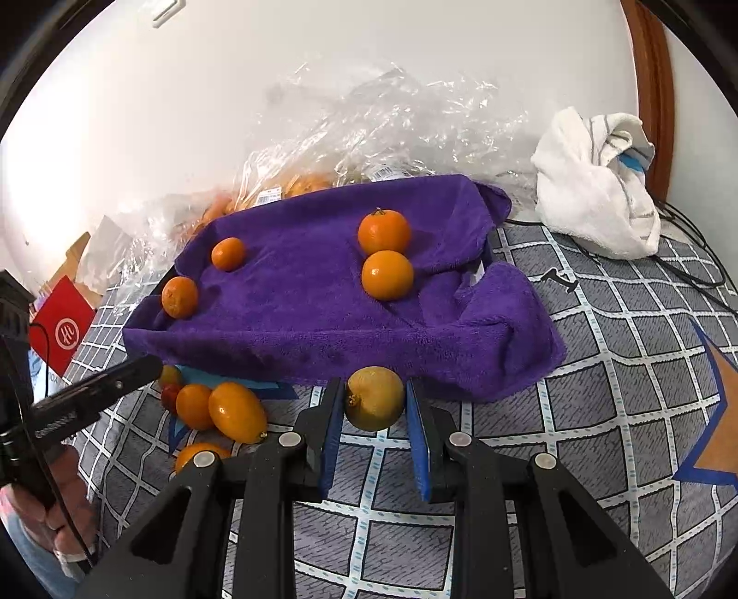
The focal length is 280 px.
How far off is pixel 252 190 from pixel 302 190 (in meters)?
0.101

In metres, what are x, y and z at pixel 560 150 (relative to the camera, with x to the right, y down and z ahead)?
(0.171, -0.151, 0.188)

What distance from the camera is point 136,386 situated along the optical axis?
132 mm

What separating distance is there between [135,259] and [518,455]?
1.770ft

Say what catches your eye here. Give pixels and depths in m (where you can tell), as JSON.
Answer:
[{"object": "yellow-green fruit", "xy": [374, 398], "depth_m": 0.104}, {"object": "grey checked blanket", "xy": [600, 391], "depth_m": 0.110}, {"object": "white cloth", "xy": [600, 184], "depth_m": 0.150}, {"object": "towel", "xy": [323, 295], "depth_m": 0.217}, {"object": "red card", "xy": [62, 325]}]

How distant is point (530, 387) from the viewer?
13.2cm

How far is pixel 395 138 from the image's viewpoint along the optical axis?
0.319m

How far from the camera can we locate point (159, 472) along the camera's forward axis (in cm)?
13.0

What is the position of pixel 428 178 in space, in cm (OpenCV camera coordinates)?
(5.4, -13.8, 26.2)

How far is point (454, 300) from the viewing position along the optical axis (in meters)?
0.176

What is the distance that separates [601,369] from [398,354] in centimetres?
11.4

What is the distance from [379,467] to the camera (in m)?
0.122

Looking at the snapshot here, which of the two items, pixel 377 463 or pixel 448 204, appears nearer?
pixel 377 463

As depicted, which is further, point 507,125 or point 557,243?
point 507,125

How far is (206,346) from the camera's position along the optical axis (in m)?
0.166

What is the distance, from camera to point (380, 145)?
32.5cm

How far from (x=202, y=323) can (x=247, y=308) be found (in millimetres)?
52

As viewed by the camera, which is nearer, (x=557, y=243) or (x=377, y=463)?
(x=377, y=463)
